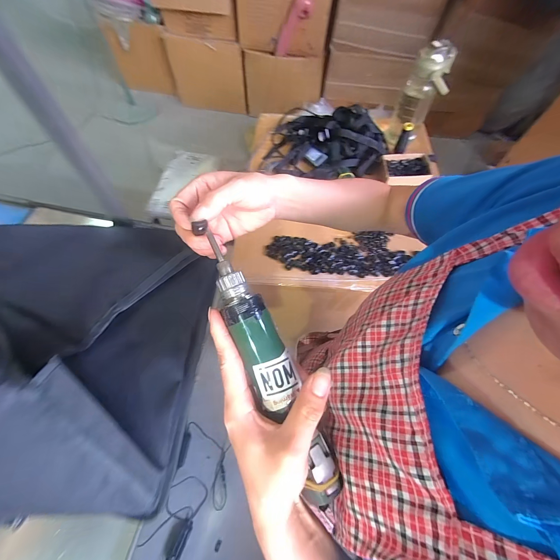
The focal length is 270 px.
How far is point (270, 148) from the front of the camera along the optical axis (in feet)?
2.966

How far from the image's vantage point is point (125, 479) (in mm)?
229

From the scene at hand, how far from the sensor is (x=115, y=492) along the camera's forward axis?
0.748ft

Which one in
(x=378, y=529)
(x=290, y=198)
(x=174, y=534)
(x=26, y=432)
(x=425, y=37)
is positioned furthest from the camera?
(x=425, y=37)

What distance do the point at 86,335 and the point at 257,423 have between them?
0.746 ft

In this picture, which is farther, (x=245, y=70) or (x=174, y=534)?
(x=245, y=70)

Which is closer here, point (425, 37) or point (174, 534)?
point (174, 534)

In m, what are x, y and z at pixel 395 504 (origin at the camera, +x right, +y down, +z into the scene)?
(0.076, 0.147, 0.174)

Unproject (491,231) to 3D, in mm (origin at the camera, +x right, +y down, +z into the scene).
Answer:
(191, -44, 240)

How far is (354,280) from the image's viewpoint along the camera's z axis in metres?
0.649

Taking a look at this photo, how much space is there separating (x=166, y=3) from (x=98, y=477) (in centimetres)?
262.0

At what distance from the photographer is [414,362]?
18.7 centimetres

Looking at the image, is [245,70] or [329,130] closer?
[329,130]

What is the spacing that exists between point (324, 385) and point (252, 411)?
0.206 feet

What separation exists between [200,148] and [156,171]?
0.472 metres

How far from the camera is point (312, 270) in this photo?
0.660m

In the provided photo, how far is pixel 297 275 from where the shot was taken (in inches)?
25.74

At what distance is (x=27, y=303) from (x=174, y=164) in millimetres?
1117

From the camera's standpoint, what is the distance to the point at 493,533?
0.133 metres

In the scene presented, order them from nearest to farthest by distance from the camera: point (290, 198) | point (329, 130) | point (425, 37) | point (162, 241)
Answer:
point (290, 198) → point (162, 241) → point (329, 130) → point (425, 37)

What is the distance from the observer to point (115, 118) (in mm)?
2136

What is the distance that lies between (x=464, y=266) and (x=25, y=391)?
1.282 ft

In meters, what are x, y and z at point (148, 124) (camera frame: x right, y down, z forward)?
(-1.046, -1.237, 2.110)
